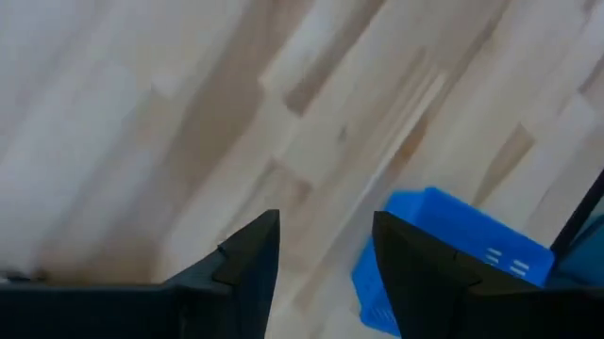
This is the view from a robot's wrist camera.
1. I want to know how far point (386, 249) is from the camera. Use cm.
Somewhere near 9.2cm.
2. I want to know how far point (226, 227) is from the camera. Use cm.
Somewhere near 24.9cm.
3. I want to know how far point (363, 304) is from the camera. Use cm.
Somewhere near 23.4cm.
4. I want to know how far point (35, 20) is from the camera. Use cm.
Somewhere near 19.6cm.
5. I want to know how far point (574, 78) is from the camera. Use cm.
Somewhere near 31.7cm.
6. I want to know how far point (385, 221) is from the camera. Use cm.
Somewhere near 9.4cm.
